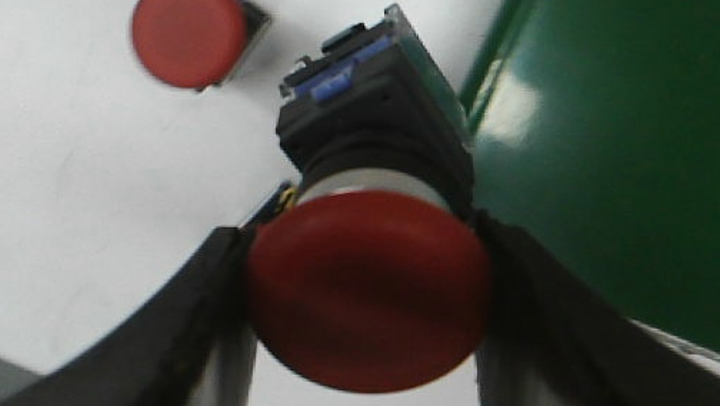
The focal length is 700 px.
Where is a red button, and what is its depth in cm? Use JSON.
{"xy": [187, 16], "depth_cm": 23.7}
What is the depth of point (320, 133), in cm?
14.0
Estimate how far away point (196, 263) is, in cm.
10.7
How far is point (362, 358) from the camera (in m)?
0.111
